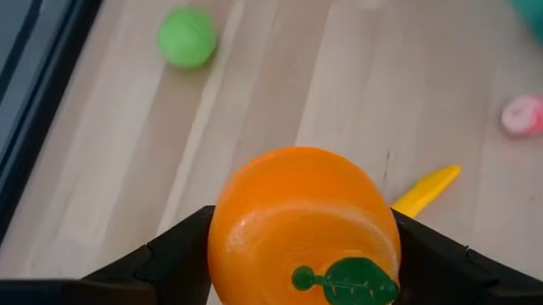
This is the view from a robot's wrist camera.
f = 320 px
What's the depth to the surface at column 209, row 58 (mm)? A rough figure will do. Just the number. 299
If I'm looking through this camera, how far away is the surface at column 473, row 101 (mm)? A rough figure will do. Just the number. 250
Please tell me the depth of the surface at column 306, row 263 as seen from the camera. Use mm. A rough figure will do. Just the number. 72
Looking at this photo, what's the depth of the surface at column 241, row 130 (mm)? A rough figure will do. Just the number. 271
